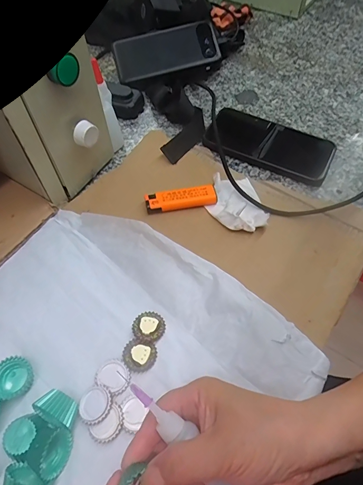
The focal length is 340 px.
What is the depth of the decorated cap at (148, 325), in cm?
30.8
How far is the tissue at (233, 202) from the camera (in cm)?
38.7
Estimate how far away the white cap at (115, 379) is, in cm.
28.6
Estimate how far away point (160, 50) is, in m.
0.51
